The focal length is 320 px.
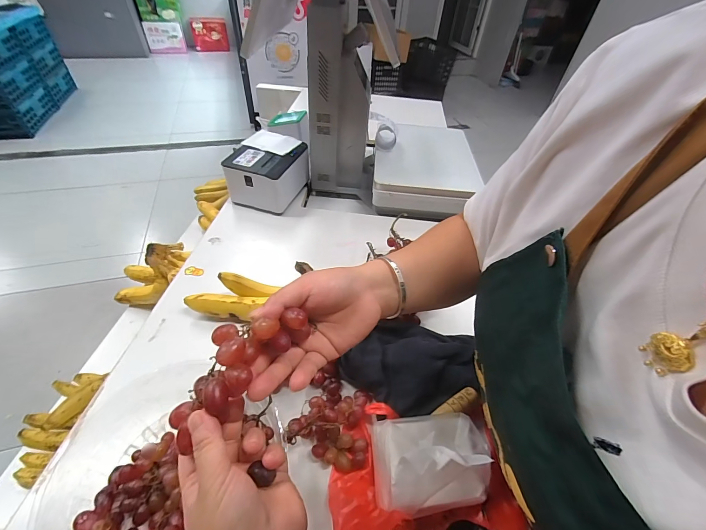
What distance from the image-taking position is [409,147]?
0.83 m

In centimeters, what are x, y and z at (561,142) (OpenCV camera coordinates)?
(14.1, -8.3, 21.5)

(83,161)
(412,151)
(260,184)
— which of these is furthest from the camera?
(83,161)

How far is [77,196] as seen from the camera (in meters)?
2.02

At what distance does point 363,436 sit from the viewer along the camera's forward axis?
43.0 cm

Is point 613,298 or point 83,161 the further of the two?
point 83,161

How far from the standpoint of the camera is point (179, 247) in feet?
2.34

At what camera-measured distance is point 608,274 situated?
0.606 feet

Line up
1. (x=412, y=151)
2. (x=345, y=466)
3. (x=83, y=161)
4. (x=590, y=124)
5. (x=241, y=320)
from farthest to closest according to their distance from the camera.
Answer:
1. (x=83, y=161)
2. (x=412, y=151)
3. (x=241, y=320)
4. (x=345, y=466)
5. (x=590, y=124)

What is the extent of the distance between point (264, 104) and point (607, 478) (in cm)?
144.6

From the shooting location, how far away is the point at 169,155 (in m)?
2.21

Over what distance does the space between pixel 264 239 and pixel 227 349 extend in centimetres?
50.8

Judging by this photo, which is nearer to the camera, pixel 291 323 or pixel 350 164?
pixel 291 323

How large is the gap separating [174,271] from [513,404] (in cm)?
66.7

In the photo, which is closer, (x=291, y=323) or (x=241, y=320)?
(x=291, y=323)

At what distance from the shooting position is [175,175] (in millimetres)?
2155

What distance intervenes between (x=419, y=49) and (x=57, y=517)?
2.62 meters

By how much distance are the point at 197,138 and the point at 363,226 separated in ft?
7.00

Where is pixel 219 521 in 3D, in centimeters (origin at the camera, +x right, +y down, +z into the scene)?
(-8.1, 15.5, 19.3)

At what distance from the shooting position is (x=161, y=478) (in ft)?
1.12

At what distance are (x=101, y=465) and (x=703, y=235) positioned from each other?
585 mm

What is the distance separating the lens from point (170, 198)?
2.07 m

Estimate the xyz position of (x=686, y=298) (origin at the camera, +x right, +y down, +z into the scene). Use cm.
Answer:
(16.2, 1.6, 15.5)
